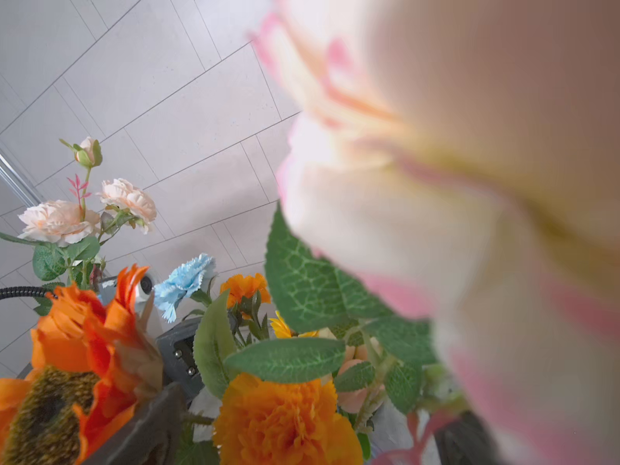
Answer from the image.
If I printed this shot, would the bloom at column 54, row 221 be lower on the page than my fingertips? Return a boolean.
False

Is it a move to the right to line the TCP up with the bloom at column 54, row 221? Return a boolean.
False

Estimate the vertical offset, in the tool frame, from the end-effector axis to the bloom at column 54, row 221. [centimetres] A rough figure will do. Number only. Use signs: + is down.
3

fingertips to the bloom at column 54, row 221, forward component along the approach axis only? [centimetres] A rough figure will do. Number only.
22

